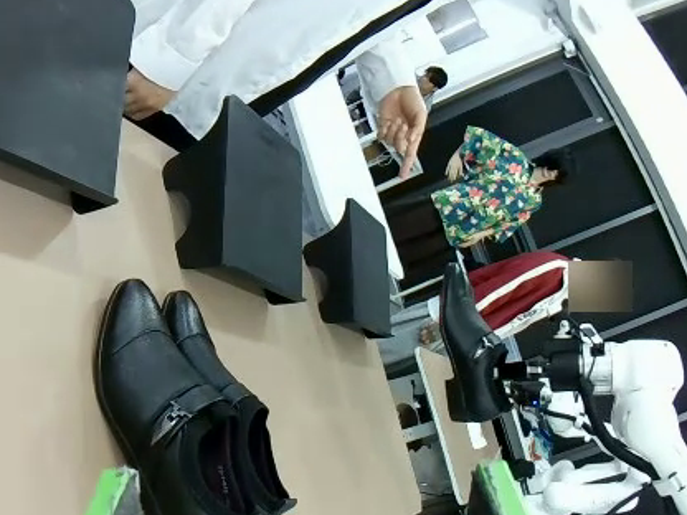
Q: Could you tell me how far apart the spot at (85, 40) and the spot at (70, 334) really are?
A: 0.29 meters.
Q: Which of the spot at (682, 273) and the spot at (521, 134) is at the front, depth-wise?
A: The spot at (682, 273).
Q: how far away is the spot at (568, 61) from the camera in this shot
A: 5.29 meters.
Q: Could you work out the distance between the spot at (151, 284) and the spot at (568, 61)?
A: 5.56 meters.
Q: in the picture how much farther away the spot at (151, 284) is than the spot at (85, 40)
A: 0.13 meters.
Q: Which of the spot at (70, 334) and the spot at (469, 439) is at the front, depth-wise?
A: The spot at (70, 334).
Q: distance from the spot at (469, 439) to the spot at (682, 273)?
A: 3.03 meters.
